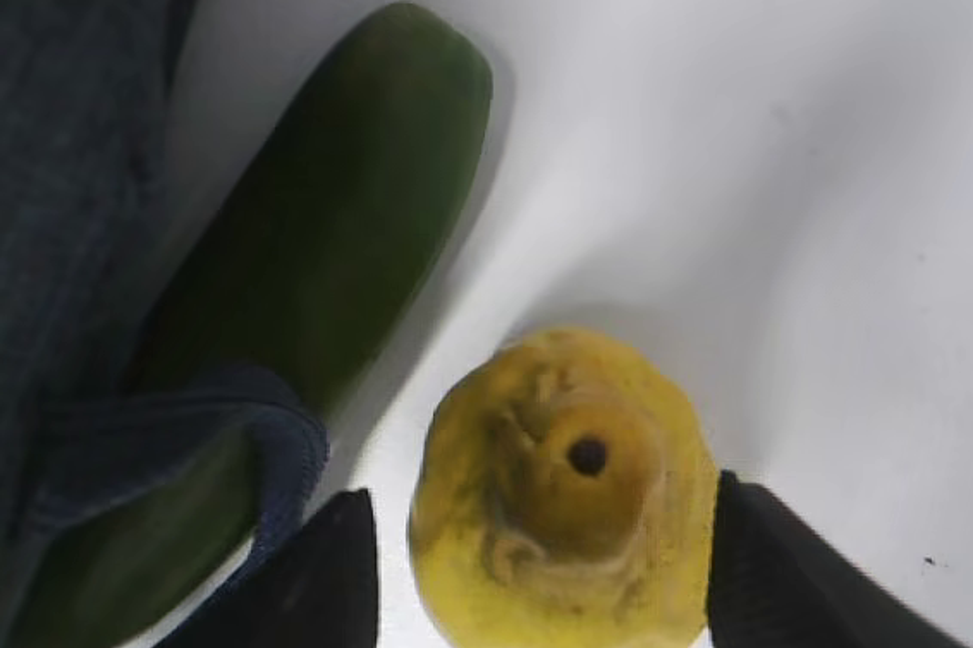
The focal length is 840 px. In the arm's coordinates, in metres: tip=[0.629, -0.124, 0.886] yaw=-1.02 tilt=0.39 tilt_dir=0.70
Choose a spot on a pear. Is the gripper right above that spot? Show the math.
Pear: at (566, 531)
Going straight down, the gripper lands at: (550, 517)
Offset right in the image ≈ 0.002 m
Offset up in the image ≈ -0.002 m
Image right, in the arm's axes = (cos(yaw), sin(yaw)) = (cos(-1.02), sin(-1.02)) = (0.523, -0.852)
Image up, in the arm's axes = (-sin(yaw), cos(yaw)) = (0.852, 0.523)
Move = offset right * image right + offset up * image up = 0.002 * (0.523, -0.852) + (-0.002) * (0.852, 0.523) = (-0.001, -0.003) m
Goal = tip + move = (0.629, -0.124) + (-0.001, -0.003) = (0.628, -0.127) m
Length of the move = sqrt((-0.001)^2 + (-0.003)^2) = 0.003 m
Lined up (within 0.02 m)? 0.003 < 0.02, so yes
